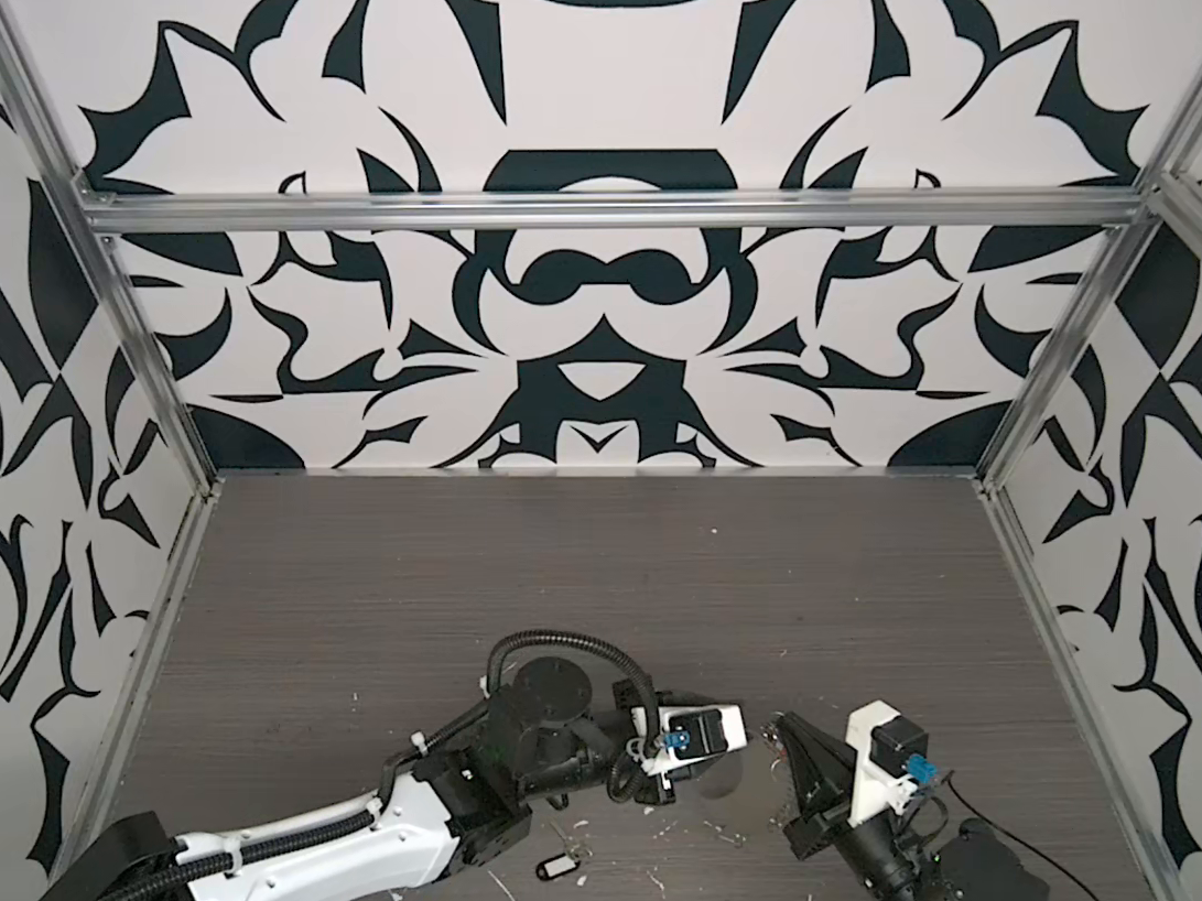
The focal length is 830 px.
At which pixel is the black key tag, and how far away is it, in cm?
(549, 869), 87.0 cm
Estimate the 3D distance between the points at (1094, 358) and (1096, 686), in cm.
42.0
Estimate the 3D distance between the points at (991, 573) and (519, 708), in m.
0.884
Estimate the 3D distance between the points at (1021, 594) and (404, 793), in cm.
95.3
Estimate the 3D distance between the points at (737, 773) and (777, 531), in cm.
50.1
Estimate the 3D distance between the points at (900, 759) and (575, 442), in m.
0.772
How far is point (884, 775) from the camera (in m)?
0.587
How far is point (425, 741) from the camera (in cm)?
63.8
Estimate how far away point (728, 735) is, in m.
0.590
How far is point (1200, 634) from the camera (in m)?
0.885
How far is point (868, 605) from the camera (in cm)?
109.7
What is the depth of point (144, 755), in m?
0.964
